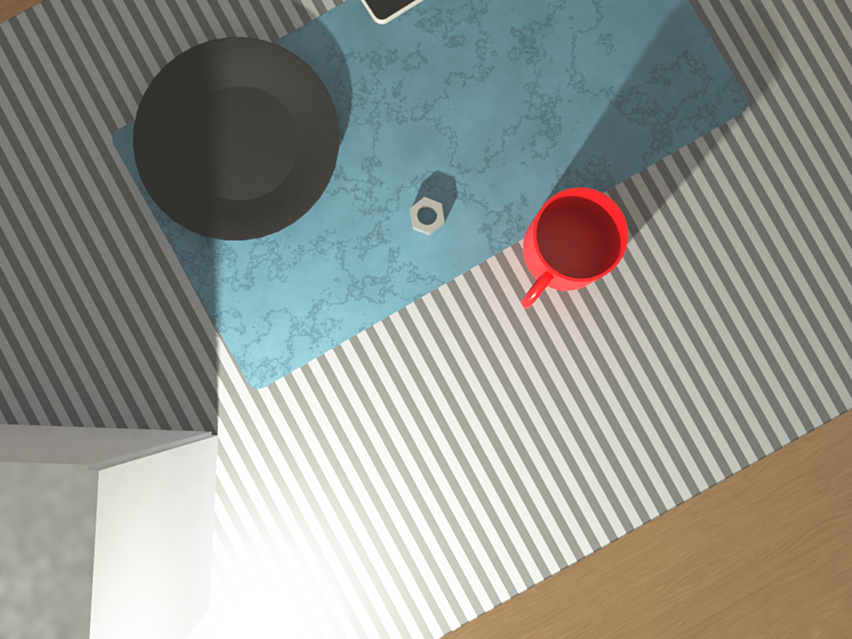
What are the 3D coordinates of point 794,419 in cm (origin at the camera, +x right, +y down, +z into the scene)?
(37.0, 10.0, 96.1)

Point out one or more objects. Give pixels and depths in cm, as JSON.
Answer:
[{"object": "nut", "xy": [430, 205], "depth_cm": 95.6}, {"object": "plate", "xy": [236, 138], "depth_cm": 97.2}]

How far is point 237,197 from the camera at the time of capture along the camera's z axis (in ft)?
3.179

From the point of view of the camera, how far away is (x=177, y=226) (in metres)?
0.971

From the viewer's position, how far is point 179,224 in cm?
94.7

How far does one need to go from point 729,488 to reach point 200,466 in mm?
1305

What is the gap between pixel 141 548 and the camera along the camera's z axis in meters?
0.707

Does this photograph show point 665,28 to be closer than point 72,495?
No

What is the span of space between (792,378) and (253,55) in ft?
2.079

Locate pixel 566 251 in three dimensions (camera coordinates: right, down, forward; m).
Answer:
(0.142, -0.069, 0.966)

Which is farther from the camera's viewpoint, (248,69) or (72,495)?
(248,69)

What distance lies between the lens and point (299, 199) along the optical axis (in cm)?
95.6

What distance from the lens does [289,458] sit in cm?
95.8

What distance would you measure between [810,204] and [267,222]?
0.551 m

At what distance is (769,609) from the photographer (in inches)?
73.95

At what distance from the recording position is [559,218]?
968 mm

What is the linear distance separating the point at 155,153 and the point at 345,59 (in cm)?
21.4
